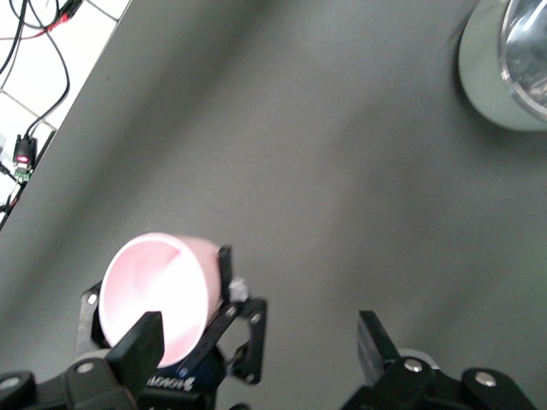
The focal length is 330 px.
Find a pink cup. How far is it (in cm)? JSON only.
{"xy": [162, 272], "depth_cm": 27.4}
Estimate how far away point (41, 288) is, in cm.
70.2
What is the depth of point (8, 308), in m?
0.720
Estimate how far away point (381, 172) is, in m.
0.597
